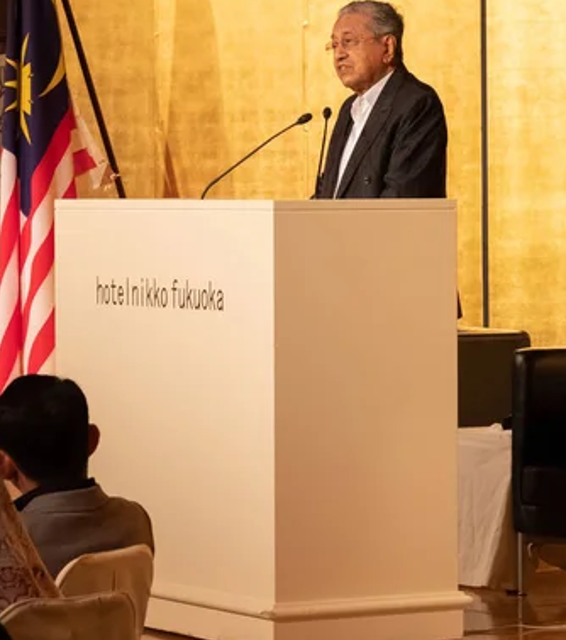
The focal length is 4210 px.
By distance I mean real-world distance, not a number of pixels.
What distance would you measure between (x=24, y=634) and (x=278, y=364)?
3.77m

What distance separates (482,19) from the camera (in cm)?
1455

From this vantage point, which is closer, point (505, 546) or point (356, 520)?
point (356, 520)

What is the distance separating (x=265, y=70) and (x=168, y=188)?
72 cm

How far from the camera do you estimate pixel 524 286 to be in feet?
48.4

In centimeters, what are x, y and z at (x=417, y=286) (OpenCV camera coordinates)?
(30, -7, 951)

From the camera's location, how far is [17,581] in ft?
19.0

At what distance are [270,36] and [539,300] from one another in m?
2.72

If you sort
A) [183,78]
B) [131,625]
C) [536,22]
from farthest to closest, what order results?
[183,78], [536,22], [131,625]

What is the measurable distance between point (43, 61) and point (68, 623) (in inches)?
360

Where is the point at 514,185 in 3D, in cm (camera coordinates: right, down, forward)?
(81, -47, 1466)

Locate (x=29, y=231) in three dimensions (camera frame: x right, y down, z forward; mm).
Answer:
(-852, -299, 14154)

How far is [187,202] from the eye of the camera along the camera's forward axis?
9.59m

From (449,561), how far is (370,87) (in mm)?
2060

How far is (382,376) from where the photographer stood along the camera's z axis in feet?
31.0

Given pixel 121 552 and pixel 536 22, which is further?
pixel 536 22

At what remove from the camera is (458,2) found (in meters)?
15.4

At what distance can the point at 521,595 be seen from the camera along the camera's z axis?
36.5 feet

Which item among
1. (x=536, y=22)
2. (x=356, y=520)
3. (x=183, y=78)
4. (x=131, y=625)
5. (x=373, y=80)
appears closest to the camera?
(x=131, y=625)

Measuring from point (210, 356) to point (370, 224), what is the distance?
51 cm

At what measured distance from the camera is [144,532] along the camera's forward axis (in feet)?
25.2

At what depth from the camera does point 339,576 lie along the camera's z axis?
942cm

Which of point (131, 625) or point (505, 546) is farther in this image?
point (505, 546)
